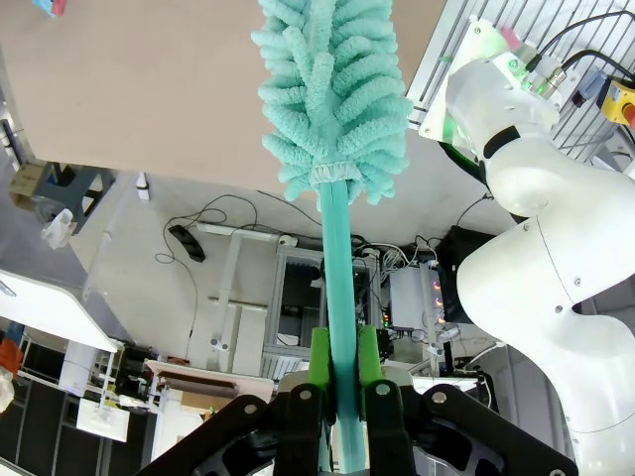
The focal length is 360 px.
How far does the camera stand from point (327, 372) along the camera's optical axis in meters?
0.12

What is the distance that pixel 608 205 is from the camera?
10.58 inches

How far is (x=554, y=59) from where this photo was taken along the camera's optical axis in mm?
450

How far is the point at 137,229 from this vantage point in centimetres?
214.2

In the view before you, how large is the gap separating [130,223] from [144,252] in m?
0.32

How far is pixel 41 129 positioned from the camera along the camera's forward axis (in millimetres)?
448

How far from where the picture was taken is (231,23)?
347 millimetres

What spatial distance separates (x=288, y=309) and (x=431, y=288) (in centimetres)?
90.9

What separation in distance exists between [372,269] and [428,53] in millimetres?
1604

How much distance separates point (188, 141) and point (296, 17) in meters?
0.42

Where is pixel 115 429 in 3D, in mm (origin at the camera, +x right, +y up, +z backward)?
(-2719, -2447, -3751)

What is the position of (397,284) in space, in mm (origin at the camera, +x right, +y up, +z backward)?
(451, -238, -2117)

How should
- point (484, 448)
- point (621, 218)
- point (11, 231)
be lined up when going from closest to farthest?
point (484, 448) < point (621, 218) < point (11, 231)

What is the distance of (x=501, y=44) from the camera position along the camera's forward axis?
0.45m

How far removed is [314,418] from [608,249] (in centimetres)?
33.3

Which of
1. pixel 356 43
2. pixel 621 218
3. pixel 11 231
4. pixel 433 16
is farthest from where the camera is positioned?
pixel 11 231

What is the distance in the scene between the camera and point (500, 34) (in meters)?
0.44

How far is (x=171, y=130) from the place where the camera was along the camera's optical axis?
1.547 ft

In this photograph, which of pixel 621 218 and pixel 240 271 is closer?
pixel 621 218

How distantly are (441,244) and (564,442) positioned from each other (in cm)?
245.2

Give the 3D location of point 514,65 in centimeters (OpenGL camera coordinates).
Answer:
(30.1, 27.9, -45.9)

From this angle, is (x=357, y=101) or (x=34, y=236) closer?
(x=357, y=101)

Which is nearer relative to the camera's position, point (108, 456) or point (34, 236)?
point (34, 236)
